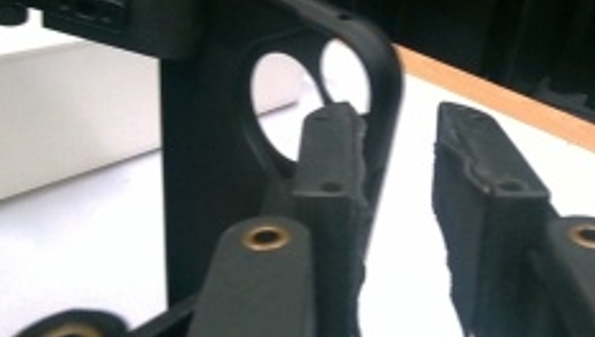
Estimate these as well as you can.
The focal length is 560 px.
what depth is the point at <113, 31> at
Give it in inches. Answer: 5.4in
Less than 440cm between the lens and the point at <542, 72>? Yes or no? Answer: yes
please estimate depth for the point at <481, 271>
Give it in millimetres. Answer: 79mm
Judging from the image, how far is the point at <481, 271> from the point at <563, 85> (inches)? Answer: 88.4in
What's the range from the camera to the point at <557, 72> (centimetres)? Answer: 205.0cm
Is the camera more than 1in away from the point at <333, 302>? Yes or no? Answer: yes
